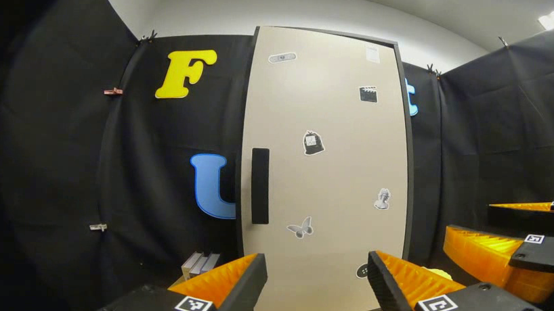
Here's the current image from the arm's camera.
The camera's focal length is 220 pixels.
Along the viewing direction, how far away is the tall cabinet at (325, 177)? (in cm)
43.2 cm

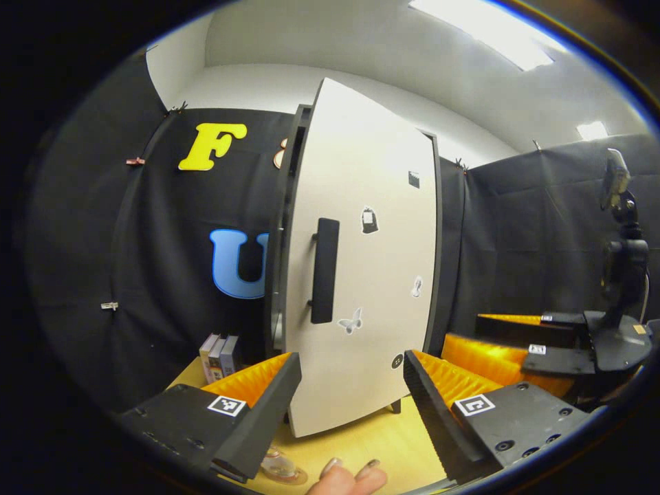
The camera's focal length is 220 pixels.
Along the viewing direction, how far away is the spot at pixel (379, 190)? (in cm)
35.9 cm

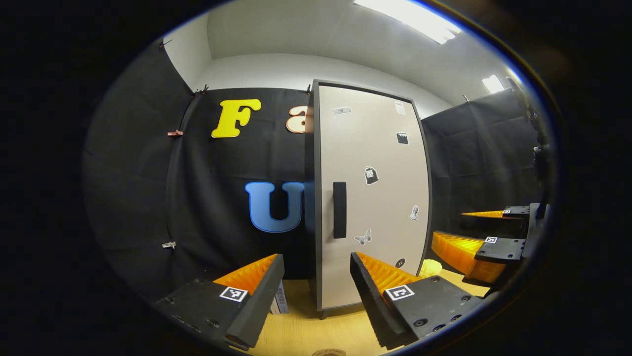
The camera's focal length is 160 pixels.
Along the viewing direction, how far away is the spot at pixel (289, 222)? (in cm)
78.9 cm

